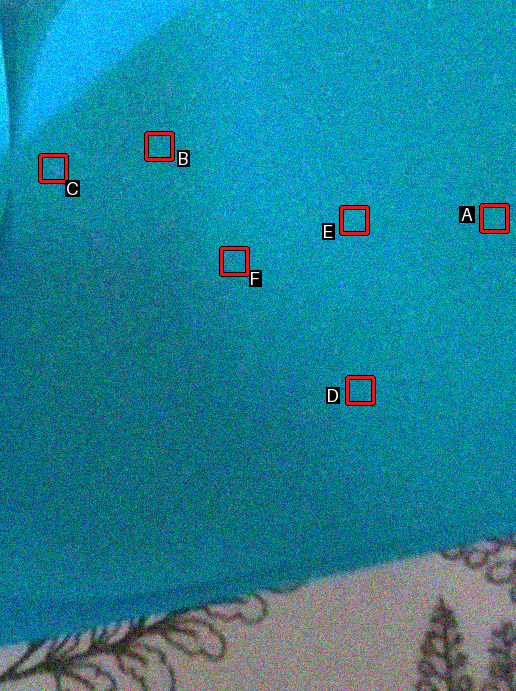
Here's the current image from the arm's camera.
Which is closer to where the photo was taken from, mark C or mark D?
It looks like mark D is nearer.
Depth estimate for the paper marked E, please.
That's 77 millimetres.
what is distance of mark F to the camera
Looks like 78 millimetres.
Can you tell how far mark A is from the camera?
I'd say 73 millimetres.
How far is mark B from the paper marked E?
Estimated: 26 millimetres.
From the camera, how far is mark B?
Maybe 92 millimetres.
